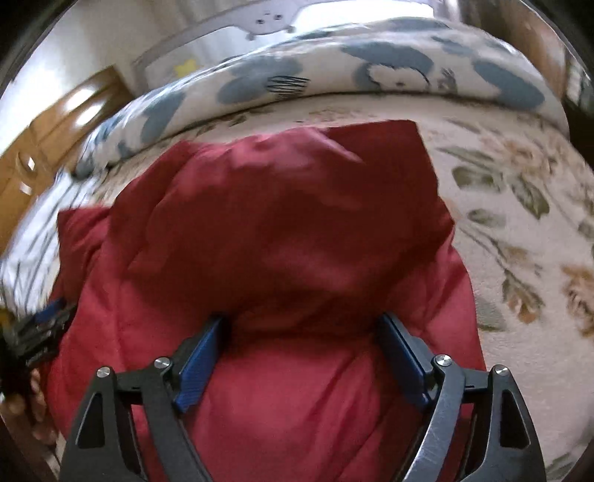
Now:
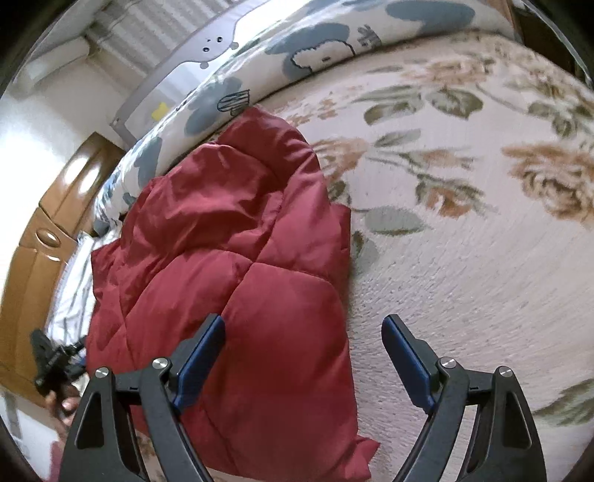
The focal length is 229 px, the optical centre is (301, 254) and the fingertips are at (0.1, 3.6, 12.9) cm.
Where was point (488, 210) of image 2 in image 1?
[546, 322]
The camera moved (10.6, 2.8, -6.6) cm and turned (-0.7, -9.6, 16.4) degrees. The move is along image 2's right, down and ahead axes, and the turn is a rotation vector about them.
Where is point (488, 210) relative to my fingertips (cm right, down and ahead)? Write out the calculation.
Match in image 1: (546, 322)
Lens distortion: too large to triangulate
Estimated depth ≈ 13.6 cm
Right of the camera ≈ 15.0 cm
Down from the camera ≈ -3.5 cm
From the fingertips = (right, down, depth) - fingertips = (15.0, -3.5, 13.6) - (0.1, 3.6, 12.9) = (14.9, -7.1, 0.7) cm
Would closing now pinch that exact spot? no
